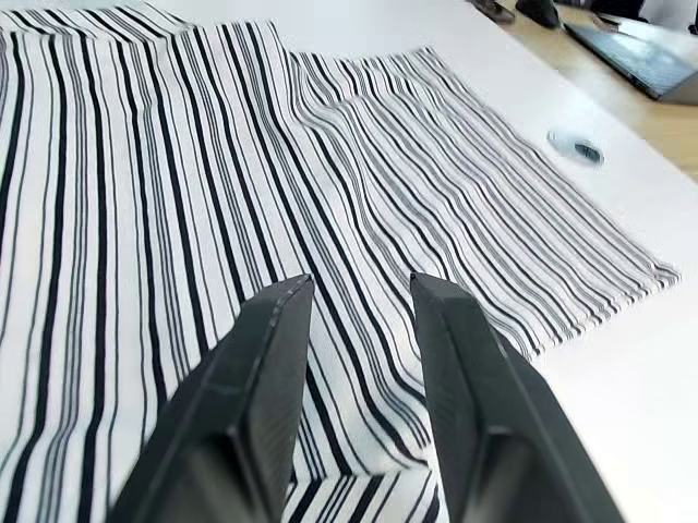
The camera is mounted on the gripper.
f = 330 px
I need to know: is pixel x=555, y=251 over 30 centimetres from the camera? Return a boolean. False
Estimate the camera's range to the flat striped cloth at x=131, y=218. About 17.4 centimetres.
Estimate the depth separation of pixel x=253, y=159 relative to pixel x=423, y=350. About 13.4 centimetres.
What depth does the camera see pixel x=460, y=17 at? About 50.5 centimetres.
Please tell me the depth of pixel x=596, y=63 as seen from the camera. About 55.4 centimetres.
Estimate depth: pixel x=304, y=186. About 21.8 centimetres.
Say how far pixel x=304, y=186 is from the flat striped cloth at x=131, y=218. About 10.0 centimetres.
